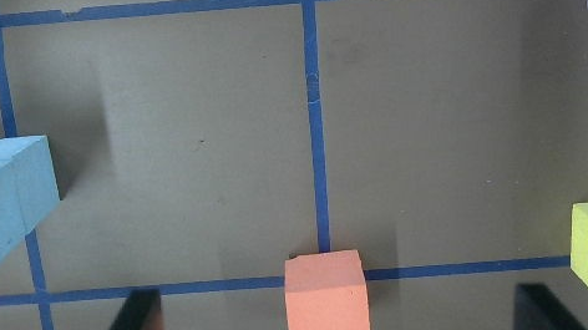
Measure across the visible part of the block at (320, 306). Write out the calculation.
True size ≈ 6.0 cm
Endpoints: (286, 310), (367, 302)
Apparent size = √((367 - 286)² + (310 - 302)²) = 81 px
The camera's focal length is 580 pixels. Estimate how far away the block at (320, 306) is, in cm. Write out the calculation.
Distance from the camera = focal length · true size / apparent size = 580 · 6.0 / 81 = 43.0 cm
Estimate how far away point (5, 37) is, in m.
0.451
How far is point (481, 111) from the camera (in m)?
0.461
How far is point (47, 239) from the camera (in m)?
0.487
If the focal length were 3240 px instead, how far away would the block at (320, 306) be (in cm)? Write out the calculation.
Distance from the camera = focal length · true size / apparent size = 3240 · 6.0 / 81 = 240.0 cm
